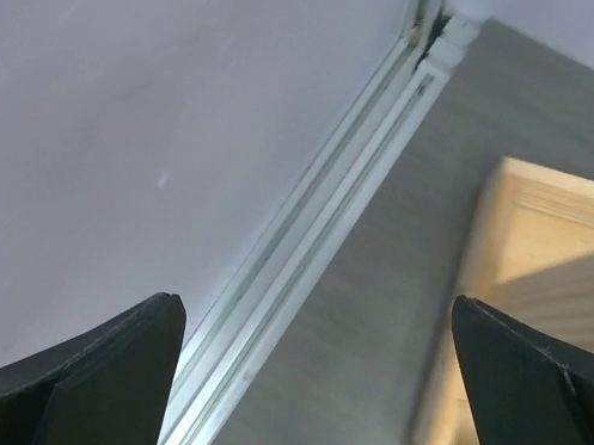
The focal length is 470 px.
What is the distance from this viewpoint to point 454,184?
399mm

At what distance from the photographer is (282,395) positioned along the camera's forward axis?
1.176 ft

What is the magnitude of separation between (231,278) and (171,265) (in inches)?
3.86

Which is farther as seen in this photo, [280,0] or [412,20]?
[412,20]

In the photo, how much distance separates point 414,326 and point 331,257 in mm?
87

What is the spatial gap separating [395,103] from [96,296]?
1.024 ft

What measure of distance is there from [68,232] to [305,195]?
23.6 cm

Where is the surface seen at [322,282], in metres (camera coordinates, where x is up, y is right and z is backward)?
(-0.049, 0.021, -0.383)

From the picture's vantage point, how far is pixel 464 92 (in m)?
0.43

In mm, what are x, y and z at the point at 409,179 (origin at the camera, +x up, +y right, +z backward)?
(37, 98, -404)

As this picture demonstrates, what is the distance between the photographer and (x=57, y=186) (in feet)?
0.61

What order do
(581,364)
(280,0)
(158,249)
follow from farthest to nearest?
1. (158,249)
2. (280,0)
3. (581,364)

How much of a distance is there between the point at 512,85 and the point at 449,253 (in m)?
0.17

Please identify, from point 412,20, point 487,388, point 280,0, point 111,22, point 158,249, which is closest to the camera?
point 487,388

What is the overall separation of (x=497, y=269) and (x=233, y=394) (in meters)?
0.23

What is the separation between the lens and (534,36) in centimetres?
43.6

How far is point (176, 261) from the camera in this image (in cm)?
30.3

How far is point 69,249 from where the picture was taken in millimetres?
211

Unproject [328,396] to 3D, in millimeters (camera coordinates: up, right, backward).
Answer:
(-135, 24, -355)

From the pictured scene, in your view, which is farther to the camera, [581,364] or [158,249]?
[158,249]

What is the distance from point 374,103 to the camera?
1.451 feet

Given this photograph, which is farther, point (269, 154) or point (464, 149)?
point (464, 149)

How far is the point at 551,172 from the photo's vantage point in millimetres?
366
